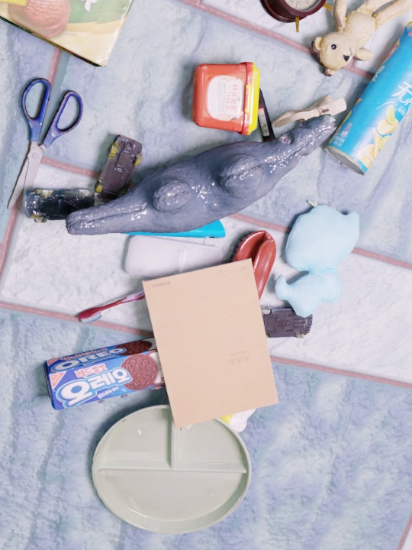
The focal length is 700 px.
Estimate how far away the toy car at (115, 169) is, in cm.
90.0
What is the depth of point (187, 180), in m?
0.847
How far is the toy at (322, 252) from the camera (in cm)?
102.7
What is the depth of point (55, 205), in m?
0.869
